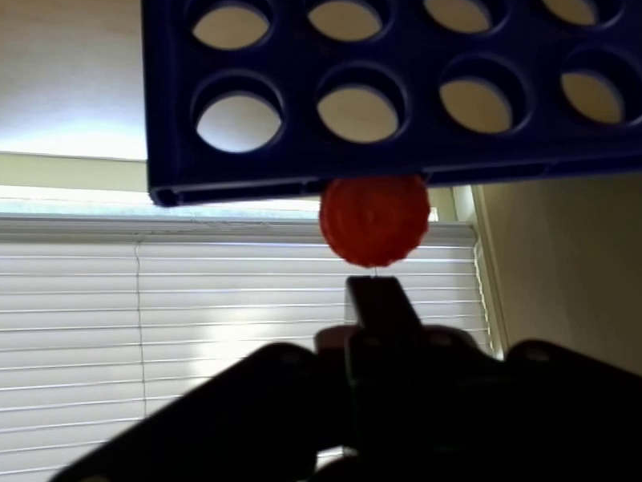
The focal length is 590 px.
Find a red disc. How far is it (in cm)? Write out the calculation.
Location: (375, 208)
Edge pixels: (320, 224), (427, 220)
Apparent size = √((427 - 320)² + (224 - 220)²) = 107 px
True size ≈ 2.9 cm
Depth = focal length × true size / apparent size = 590 × 2.9 / 107 = 16.0 cm
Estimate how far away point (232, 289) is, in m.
0.758
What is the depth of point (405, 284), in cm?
79.9
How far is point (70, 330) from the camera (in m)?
0.681
